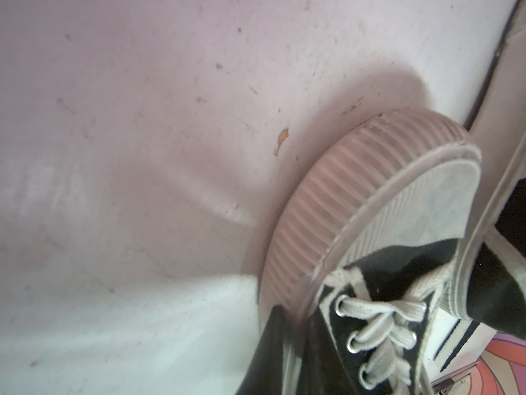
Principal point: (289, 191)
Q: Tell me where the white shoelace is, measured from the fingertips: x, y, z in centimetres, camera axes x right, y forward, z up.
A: (4.5, 1.1, -1.3)
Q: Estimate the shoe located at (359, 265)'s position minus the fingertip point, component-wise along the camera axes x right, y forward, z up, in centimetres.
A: (2.6, -0.9, 2.4)
